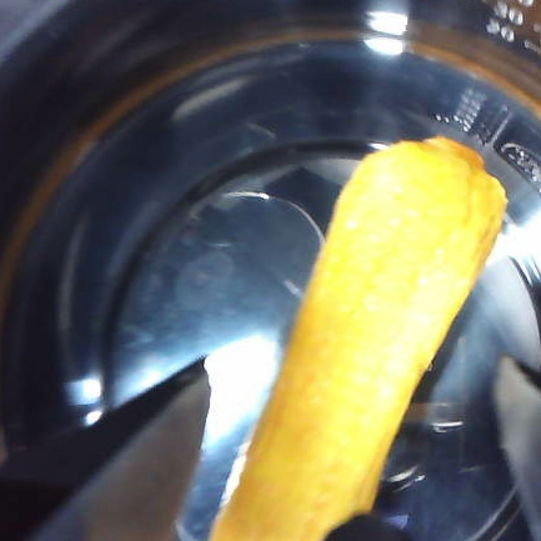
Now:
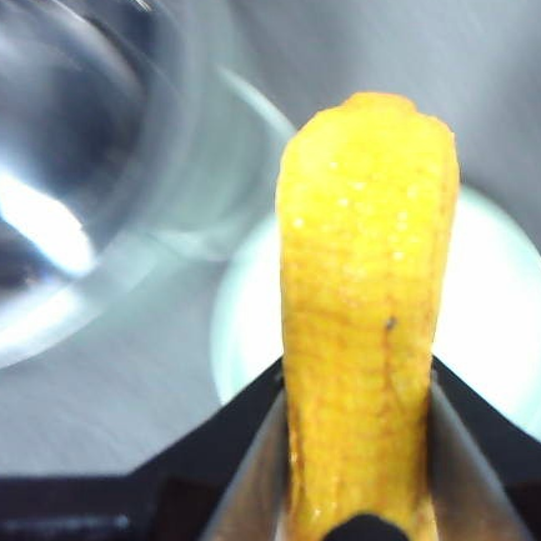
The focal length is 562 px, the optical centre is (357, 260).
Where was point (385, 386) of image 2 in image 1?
moved
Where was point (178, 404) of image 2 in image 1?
out of view
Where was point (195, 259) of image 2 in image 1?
out of view
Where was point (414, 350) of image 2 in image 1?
moved
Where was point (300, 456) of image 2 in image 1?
moved
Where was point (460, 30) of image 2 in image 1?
out of view
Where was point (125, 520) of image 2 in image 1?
on the gripper
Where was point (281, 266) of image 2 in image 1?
moved
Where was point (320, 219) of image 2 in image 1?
moved
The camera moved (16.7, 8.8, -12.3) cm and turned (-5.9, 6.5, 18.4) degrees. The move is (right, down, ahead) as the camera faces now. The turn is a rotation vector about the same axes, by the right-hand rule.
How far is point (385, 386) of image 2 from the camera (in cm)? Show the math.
In image 1: it moved, so can't triangulate
Depth by eye: about 9.9 cm
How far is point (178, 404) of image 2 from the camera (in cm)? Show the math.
In image 1: out of view, so can't triangulate
Depth by eye: about 34.2 cm
